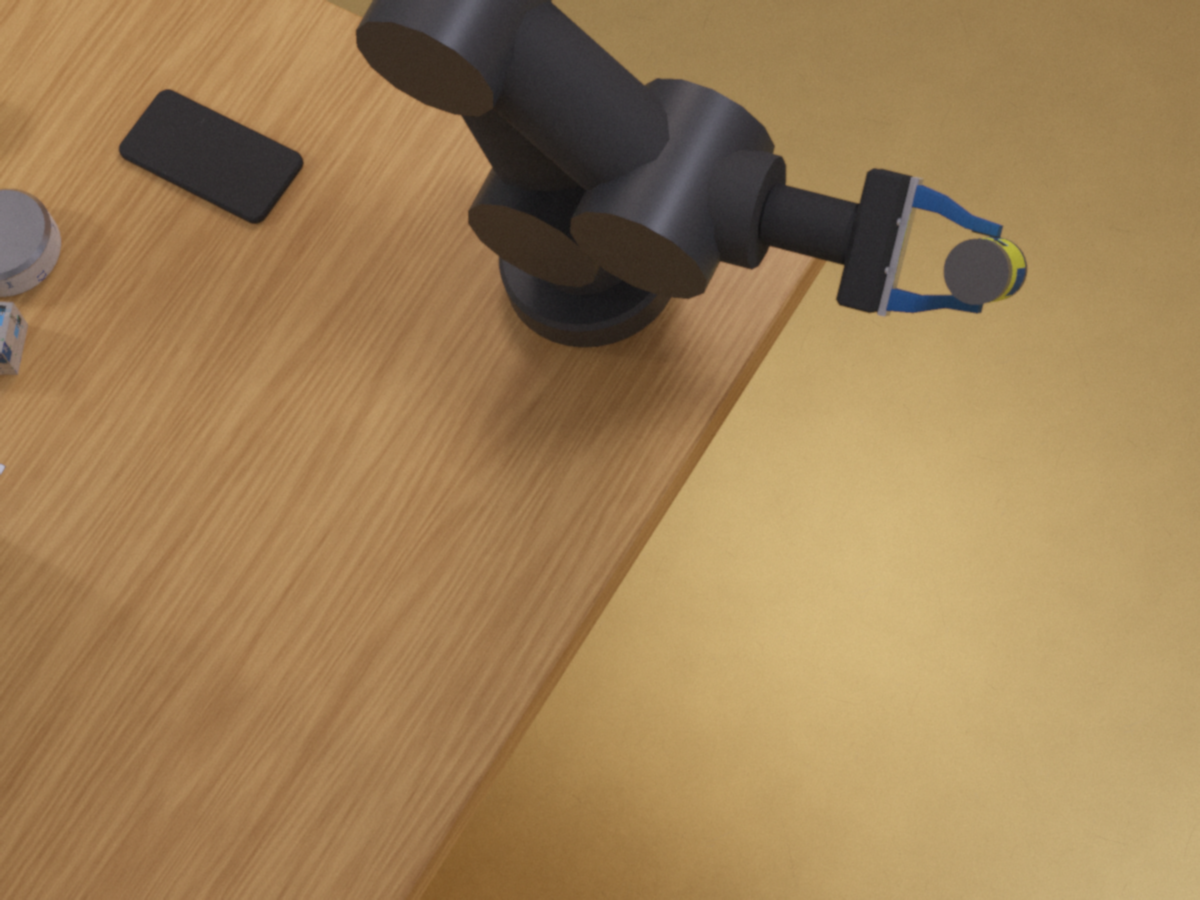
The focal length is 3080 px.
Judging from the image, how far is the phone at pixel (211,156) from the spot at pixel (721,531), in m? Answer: Roughly 0.85 metres
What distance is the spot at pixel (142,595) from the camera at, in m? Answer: Roughly 2.34 metres
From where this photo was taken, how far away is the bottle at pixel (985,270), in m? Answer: Roughly 2.04 metres
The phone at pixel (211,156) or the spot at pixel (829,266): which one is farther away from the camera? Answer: The spot at pixel (829,266)
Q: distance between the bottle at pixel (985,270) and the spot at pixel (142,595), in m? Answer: Roughly 0.71 metres
